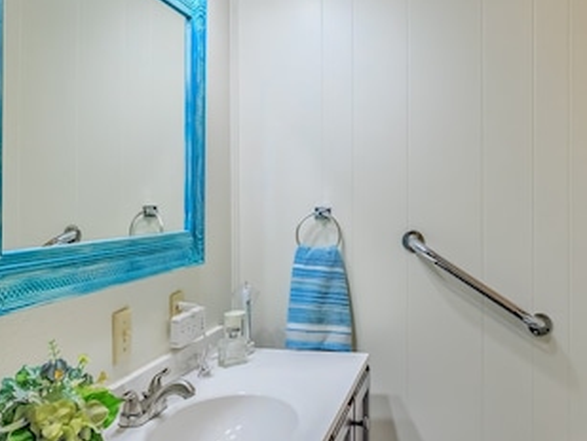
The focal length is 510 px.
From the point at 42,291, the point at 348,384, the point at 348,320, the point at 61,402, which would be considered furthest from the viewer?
the point at 348,320

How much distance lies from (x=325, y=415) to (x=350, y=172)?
78 centimetres

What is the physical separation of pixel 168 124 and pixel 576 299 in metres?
1.29

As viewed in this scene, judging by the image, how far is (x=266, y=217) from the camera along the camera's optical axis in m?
1.79

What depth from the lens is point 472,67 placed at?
4.94ft

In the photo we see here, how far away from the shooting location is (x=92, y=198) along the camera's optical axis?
123cm

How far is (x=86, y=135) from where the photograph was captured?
1216 mm

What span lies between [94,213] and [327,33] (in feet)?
2.98

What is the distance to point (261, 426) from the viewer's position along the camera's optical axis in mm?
1322

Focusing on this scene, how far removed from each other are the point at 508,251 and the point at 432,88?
1.87 feet

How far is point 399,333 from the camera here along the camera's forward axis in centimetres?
163

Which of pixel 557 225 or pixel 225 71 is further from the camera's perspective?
pixel 225 71

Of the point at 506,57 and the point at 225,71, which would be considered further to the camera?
the point at 225,71

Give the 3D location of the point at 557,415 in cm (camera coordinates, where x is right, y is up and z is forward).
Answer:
(82, -60, 146)

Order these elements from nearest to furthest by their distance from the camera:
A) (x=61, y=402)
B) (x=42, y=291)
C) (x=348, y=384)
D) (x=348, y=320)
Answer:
(x=61, y=402), (x=42, y=291), (x=348, y=384), (x=348, y=320)

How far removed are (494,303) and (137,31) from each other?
4.06 feet

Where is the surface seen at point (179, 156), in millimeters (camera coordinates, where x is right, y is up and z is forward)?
(-293, 181, 1539)

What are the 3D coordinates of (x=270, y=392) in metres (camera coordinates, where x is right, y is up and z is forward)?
(-0.04, -0.43, 1.35)

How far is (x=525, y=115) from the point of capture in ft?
4.76

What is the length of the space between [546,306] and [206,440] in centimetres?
101

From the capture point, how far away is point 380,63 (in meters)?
1.61

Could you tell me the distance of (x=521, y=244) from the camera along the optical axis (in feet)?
4.85
